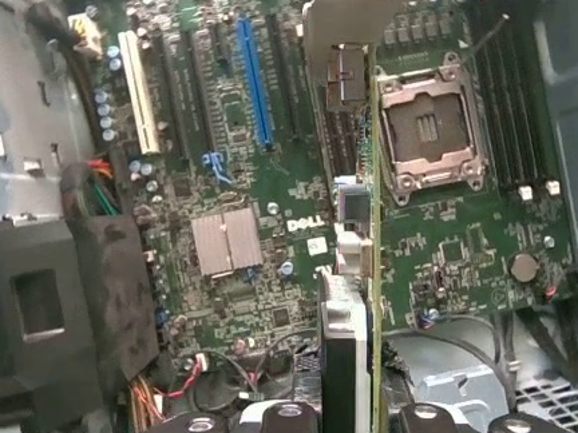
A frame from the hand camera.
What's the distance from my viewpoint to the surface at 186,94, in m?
Approximately 0.383 meters.
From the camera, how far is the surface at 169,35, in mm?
Approximately 383 millimeters.
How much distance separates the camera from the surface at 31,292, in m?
Approximately 0.255 meters.
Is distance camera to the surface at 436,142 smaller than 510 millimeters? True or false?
True.
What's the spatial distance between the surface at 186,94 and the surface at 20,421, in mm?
Approximately 231 millimeters.
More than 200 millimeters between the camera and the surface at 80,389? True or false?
True.
